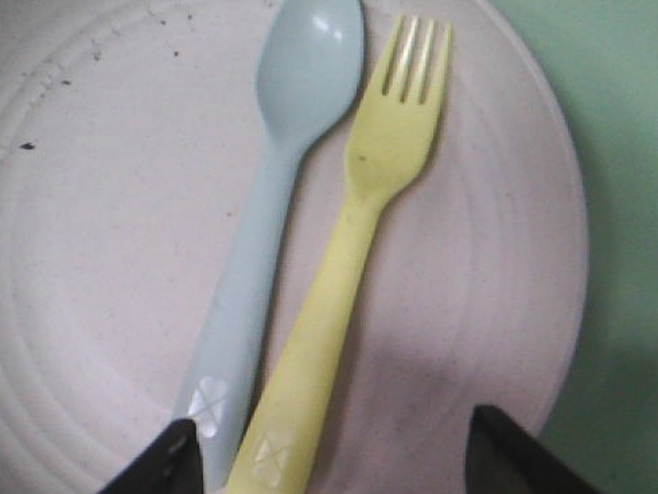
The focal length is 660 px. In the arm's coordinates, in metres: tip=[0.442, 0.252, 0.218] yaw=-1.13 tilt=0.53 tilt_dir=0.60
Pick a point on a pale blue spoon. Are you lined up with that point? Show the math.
Pale blue spoon: at (310, 69)
Going straight down, the gripper lands at: (371, 432)
Error right in the picture ≈ -0.015 m
Error up in the picture ≈ 0.110 m
Picture right, in the arm's axes = (cos(yaw), sin(yaw)) = (cos(-1.13), sin(-1.13)) = (0.427, -0.904)
Picture up, in the arm's axes = (-sin(yaw), cos(yaw)) = (0.904, 0.427)
Move = error right × picture right + error up × picture up = -0.015 × (0.427, -0.904) + 0.110 × (0.904, 0.427) = (0.093, 0.061) m
New position = tip + move = (0.442, 0.252) + (0.093, 0.061) = (0.535, 0.313) m
Length of the move = √(0.093² + 0.061²) = 0.111 m
Lined up (within 0.02 m)? 0.111 ≥ 0.02, so no
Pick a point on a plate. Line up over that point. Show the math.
Plate: at (82, 139)
Going straight down, the gripper lands at: (371, 432)
Error right in the picture ≈ -0.088 m
Error up in the picture ≈ 0.092 m
Picture right, in the arm's axes = (cos(yaw), sin(yaw)) = (cos(-1.13), sin(-1.13)) = (0.427, -0.904)
Picture up, in the arm's axes = (-sin(yaw), cos(yaw)) = (0.904, 0.427)
Move = error right × picture right + error up × picture up = -0.088 × (0.427, -0.904) + 0.092 × (0.904, 0.427) = (0.046, 0.119) m
New position = tip + move = (0.442, 0.252) + (0.046, 0.119) = (0.488, 0.371) m
Length of the move = √(0.046² + 0.119²) = 0.128 m
Lined up before the move (within 0.02 m)? 0.128 ≥ 0.02, so no
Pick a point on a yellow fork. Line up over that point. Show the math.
Yellow fork: at (396, 121)
Going straight down, the gripper lands at: (371, 432)
Error right in the picture ≈ 0.010 m
Error up in the picture ≈ 0.092 m
Picture right, in the arm's axes = (cos(yaw), sin(yaw)) = (cos(-1.13), sin(-1.13)) = (0.427, -0.904)
Picture up, in the arm's axes = (-sin(yaw), cos(yaw)) = (0.904, 0.427)
Move = error right × picture right + error up × picture up = 0.010 × (0.427, -0.904) + 0.092 × (0.904, 0.427) = (0.087, 0.030) m
New position = tip + move = (0.442, 0.252) + (0.087, 0.030) = (0.529, 0.282) m
Length of the move = √(0.087² + 0.030²) = 0.092 m
Lined up before the move (within 0.02 m)? 0.092 ≥ 0.02, so no
